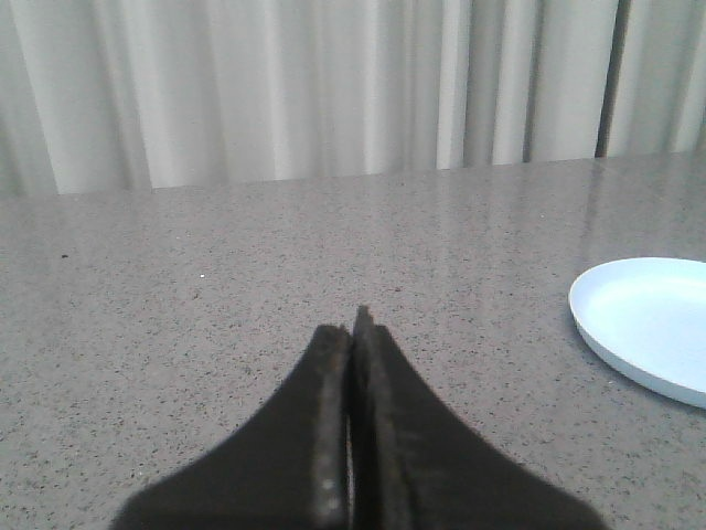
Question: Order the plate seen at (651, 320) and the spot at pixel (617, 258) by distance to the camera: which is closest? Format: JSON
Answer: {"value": "plate seen at (651, 320)"}

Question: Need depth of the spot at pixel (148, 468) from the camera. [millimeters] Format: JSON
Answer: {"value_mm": 312}

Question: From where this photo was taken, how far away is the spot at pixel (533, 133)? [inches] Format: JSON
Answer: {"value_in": 32}

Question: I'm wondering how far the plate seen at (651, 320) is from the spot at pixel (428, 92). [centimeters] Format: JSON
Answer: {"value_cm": 46}

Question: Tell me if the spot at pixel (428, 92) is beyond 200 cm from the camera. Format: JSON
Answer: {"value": false}

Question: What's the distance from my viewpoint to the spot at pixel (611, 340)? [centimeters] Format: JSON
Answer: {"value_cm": 40}

